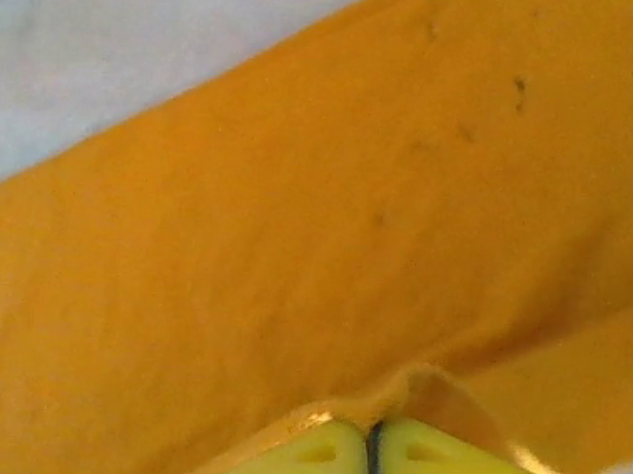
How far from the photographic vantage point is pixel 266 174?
0.828 feet

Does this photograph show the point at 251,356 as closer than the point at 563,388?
No

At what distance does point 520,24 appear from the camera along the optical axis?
18.8 centimetres

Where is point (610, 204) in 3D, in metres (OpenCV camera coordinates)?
(0.084, -0.009, 0.182)

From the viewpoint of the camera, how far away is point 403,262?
0.735 ft

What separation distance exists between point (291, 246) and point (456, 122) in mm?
81

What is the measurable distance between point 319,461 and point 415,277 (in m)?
0.147

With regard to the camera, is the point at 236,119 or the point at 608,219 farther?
the point at 236,119

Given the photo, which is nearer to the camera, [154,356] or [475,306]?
[475,306]

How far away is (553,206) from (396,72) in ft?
0.220

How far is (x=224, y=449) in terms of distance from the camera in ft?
0.930

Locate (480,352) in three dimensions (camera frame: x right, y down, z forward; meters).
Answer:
(0.052, 0.037, 0.207)

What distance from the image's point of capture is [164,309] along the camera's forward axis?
29.7cm

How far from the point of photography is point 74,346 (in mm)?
340

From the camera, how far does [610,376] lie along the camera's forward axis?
0.175m

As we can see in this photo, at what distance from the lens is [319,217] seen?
24.2 cm

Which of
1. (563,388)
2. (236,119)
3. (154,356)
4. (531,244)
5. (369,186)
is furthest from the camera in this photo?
(154,356)

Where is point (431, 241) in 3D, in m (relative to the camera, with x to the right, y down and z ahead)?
(0.038, 0.001, 0.216)

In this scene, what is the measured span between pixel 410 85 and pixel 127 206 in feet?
0.490

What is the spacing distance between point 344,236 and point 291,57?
6.8cm

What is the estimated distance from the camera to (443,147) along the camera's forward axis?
0.209m

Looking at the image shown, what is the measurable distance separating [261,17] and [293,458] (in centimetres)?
19.6

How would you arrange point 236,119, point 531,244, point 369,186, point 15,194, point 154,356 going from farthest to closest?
point 15,194 > point 154,356 > point 236,119 > point 369,186 > point 531,244
